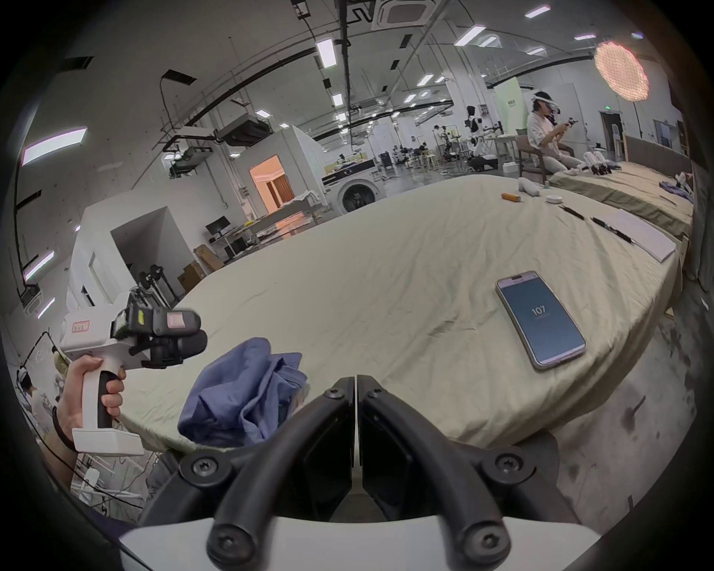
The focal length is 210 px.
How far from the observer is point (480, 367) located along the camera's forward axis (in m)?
0.19

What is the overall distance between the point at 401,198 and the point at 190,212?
6388mm

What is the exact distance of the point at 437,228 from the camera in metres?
0.52

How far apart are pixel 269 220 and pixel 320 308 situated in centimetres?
208.7

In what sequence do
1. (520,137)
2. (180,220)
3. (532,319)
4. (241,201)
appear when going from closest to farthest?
(532,319), (520,137), (180,220), (241,201)

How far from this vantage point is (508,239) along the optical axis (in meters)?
0.36

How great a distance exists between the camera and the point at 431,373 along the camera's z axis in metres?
0.22

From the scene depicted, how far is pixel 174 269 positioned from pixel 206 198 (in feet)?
7.90

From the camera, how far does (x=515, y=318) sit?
0.695 feet

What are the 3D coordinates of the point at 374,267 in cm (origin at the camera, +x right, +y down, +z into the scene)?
(3.9, -4.1, 47.4)

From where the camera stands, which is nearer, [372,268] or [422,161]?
[372,268]

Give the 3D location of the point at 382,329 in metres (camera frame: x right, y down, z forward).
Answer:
(0.038, 0.064, 0.306)

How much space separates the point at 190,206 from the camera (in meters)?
4.67

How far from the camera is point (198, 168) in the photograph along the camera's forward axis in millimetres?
5055

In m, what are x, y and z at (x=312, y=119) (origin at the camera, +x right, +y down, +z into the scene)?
(-1.758, -6.540, 6.611)

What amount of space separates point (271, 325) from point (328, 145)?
8.54 meters

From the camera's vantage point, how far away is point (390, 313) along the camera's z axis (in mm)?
326

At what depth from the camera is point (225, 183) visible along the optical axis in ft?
18.14

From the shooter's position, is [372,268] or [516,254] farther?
[372,268]

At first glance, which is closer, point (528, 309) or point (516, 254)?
point (528, 309)

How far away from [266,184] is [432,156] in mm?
6132

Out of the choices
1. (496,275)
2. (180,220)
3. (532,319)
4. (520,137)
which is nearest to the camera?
(532,319)

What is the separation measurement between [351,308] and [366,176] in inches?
80.06
